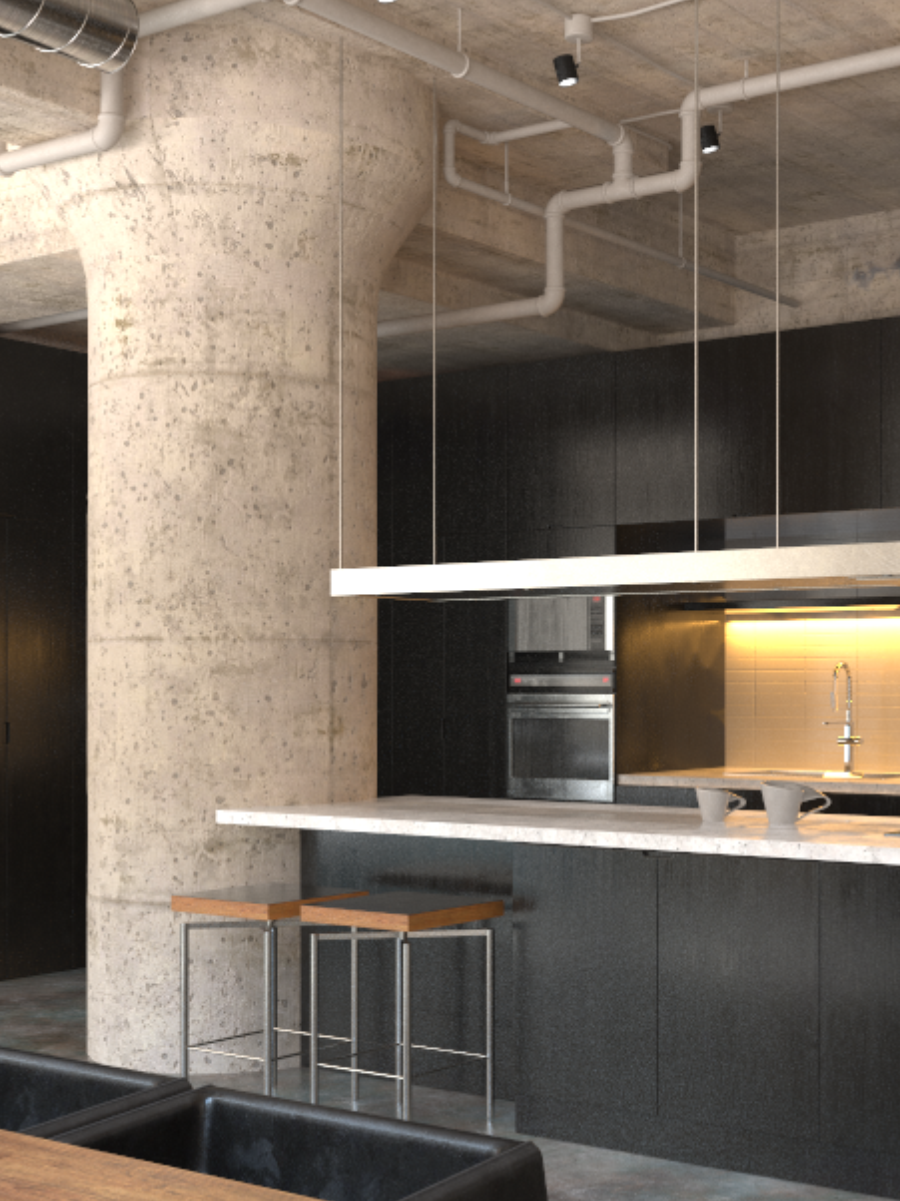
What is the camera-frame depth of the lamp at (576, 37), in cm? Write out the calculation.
Edges: (582, 12), (562, 87)
Actual size across the view ~ 27.6 cm
Size in pixels = sqrt((582 - 562)**2 + (87 - 12)**2) = 78 px
Focal length ~ 1770 px
Distance from the camera = focal length * actual size / size in pixels = 1770 * 27.6 / 78 = 626.3 cm
